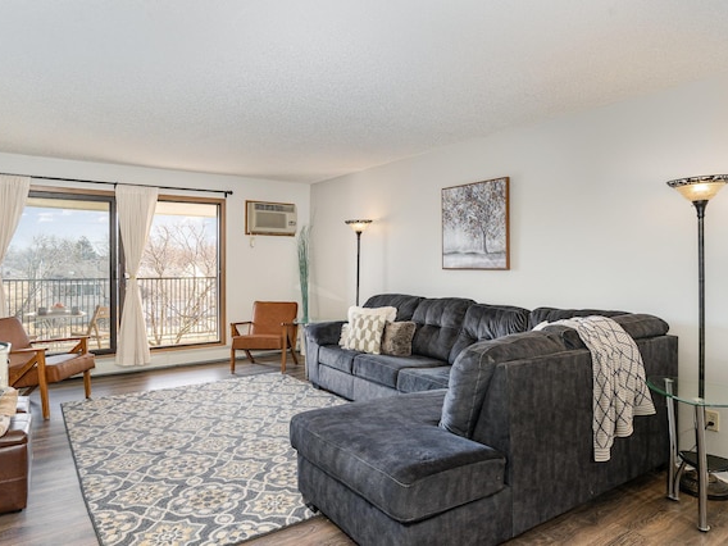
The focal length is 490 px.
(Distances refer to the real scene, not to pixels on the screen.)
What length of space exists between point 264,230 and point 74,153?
7.75 feet

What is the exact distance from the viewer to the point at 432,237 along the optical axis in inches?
198

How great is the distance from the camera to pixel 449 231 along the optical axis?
15.6 ft

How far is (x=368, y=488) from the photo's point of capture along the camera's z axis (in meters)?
1.98

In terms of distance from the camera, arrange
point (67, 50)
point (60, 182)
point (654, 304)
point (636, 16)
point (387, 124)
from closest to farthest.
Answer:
point (636, 16) → point (67, 50) → point (654, 304) → point (387, 124) → point (60, 182)

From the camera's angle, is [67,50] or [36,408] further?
[36,408]

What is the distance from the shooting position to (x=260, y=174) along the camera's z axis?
639cm

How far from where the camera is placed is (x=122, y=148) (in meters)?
4.85

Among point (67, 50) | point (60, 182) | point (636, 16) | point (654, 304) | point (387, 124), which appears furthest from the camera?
point (60, 182)

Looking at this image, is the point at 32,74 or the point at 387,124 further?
the point at 387,124

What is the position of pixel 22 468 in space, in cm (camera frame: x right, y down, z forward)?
(-177, 101, 257)

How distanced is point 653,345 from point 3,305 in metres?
5.78

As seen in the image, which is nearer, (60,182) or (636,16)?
(636,16)

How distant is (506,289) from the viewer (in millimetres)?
4258

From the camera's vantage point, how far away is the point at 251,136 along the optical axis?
14.5 feet

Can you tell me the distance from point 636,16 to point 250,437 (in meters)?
3.44

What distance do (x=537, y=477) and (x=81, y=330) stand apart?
5385 millimetres

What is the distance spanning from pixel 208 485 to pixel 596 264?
3.00 metres

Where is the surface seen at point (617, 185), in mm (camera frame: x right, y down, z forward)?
(1796, -623, 3469)

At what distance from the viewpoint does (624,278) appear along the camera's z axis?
11.2 feet

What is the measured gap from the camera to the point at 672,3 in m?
2.13

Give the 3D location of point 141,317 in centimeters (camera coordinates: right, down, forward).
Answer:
(-258, 51, 575)

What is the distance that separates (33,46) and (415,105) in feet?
7.60
